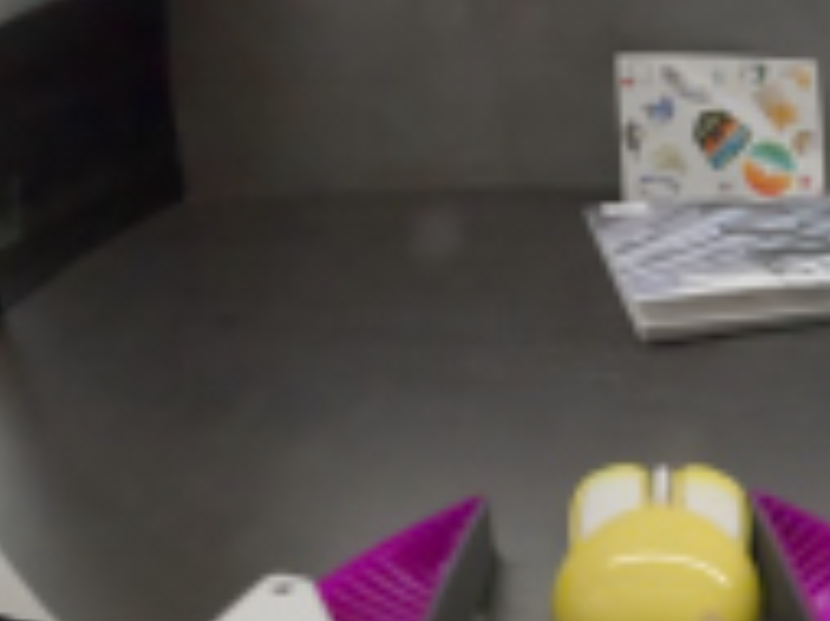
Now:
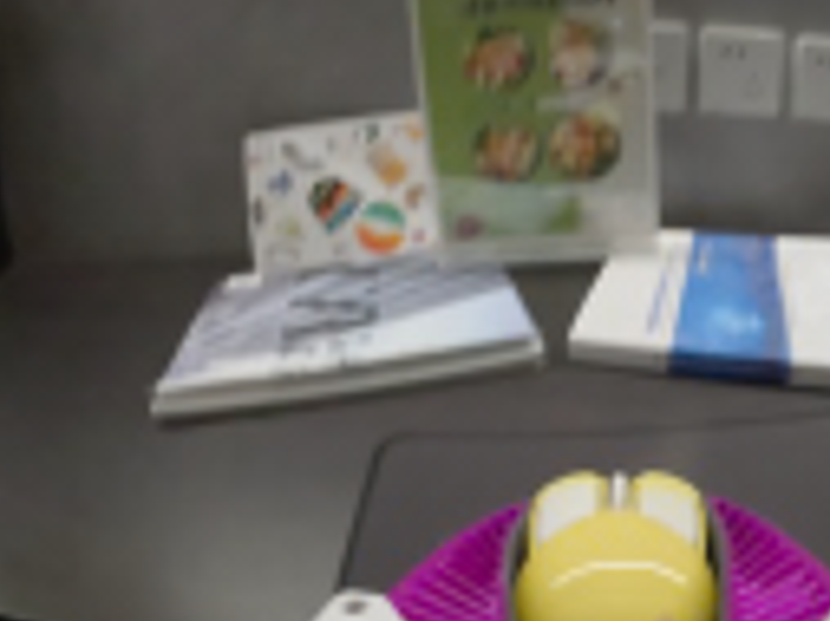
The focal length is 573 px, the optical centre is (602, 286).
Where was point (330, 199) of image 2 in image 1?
[716, 133]
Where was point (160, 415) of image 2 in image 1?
[648, 330]
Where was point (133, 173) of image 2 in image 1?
[418, 91]
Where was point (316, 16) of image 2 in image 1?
out of view
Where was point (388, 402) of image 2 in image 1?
out of view
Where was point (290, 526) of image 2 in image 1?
out of view
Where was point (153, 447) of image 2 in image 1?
[660, 370]
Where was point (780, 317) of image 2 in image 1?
out of view
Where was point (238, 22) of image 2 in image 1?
out of view
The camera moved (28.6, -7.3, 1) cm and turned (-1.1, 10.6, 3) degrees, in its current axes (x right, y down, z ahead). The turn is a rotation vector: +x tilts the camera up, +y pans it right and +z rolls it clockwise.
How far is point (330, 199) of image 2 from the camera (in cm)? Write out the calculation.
In image 1: (716, 133)
Lens distortion: too large to triangulate
Estimated depth ≈ 54.2 cm
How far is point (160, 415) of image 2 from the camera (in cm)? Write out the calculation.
In image 1: (648, 330)
Lens distortion: too large to triangulate
Estimated depth ≈ 31.1 cm
